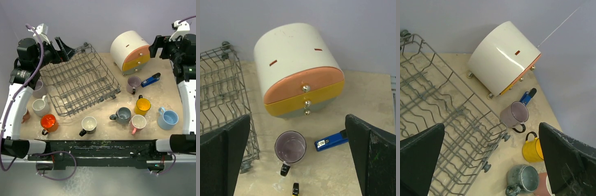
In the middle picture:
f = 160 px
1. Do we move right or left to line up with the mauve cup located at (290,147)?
Left, no doubt.
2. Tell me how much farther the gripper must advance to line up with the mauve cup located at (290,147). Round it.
Something like 12 cm.
